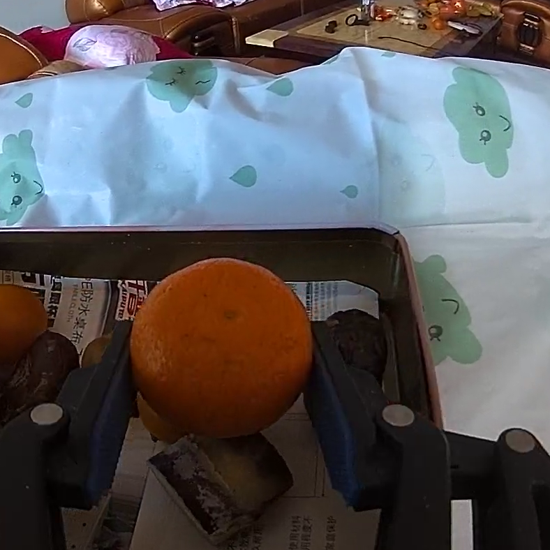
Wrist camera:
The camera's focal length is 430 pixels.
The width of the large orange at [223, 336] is 1.7 inches.
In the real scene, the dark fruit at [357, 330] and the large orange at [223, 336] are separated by 2.4 inches, point to point.
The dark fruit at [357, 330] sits 5.3 inches from the camera.
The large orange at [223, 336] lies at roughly 3.7 inches from the camera.
